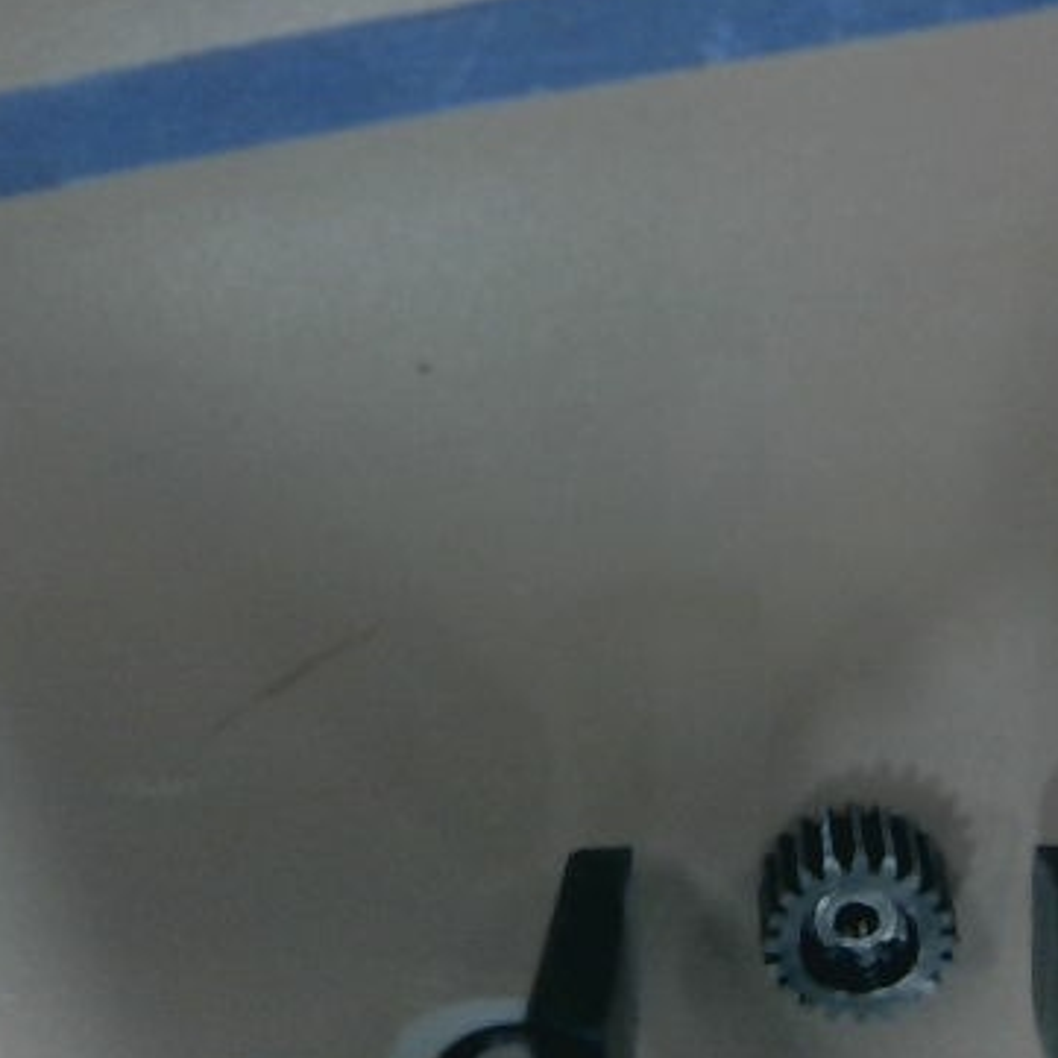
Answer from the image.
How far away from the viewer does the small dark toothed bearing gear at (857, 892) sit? 0.152 m
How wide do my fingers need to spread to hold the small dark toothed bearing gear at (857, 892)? 0.022 m
